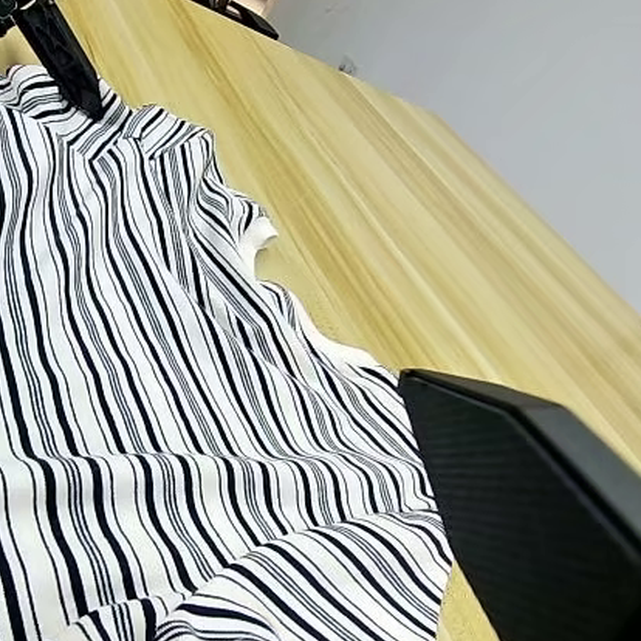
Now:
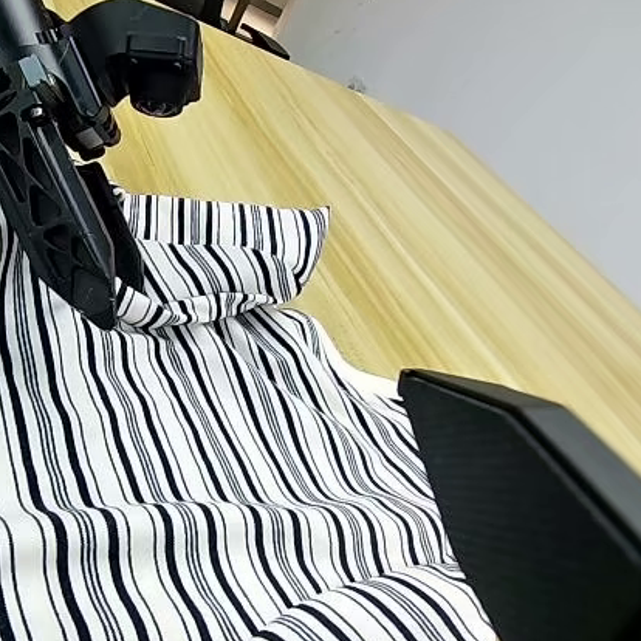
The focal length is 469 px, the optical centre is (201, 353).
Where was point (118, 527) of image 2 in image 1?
[102, 474]
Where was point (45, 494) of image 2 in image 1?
[35, 444]
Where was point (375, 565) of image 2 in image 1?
[338, 512]
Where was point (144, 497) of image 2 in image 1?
[126, 448]
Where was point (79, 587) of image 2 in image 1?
[67, 525]
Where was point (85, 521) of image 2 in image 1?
[72, 467]
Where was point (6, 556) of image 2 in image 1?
[0, 497]
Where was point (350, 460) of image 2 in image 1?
[319, 421]
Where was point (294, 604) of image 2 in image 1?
[262, 543]
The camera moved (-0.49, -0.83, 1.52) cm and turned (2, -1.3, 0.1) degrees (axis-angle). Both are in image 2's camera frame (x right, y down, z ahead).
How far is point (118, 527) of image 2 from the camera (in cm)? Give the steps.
Same point in image 1: (102, 474)
Lens distortion: small
Corrected for the turn = (102, 474) rotated by (-2, 1.3, -0.1) degrees = (112, 491)
Shift in y = 491 - 527 = -36 px
Pixels from centre = 491 - 353 = 138 px
Depth = (focal length * move down - pixels from centre * move ahead) / shift = (469 * (-0.83) - 138 * 1.52) / (-36) = (-389.27 - 209.76) / (-36) = -599.03 / (-36) = 16.6 cm
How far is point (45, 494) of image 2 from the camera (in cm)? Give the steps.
Same point in image 1: (35, 444)
Lens distortion: small
Corrected for the turn = (35, 444) rotated by (-2, 1.3, -0.1) degrees = (46, 461)
Shift in y = 461 - 494 = -33 px
Pixels from centre = 461 - 353 = 108 px
Depth = (focal length * move down - pixels from centre * move ahead) / shift = (469 * (-0.83) - 108 * 1.52) / (-33) = (-389.27 - 164.16) / (-33) = -553.43 / (-33) = 16.8 cm
